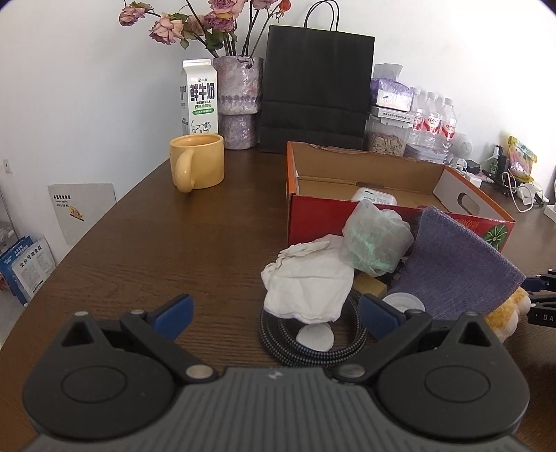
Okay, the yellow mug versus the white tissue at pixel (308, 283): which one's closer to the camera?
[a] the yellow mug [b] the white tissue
b
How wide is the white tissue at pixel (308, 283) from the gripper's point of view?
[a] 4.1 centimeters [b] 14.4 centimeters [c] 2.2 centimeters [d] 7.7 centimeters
d
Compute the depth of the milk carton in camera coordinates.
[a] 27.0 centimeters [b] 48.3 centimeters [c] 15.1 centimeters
b
